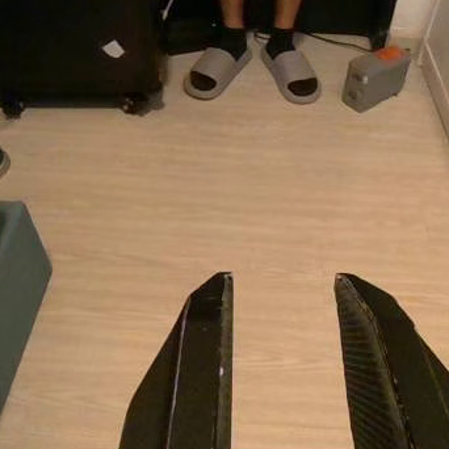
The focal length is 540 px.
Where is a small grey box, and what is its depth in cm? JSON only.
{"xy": [377, 72], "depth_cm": 135.0}
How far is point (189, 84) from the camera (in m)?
1.439
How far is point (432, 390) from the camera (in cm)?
7.6
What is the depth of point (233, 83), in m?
1.490
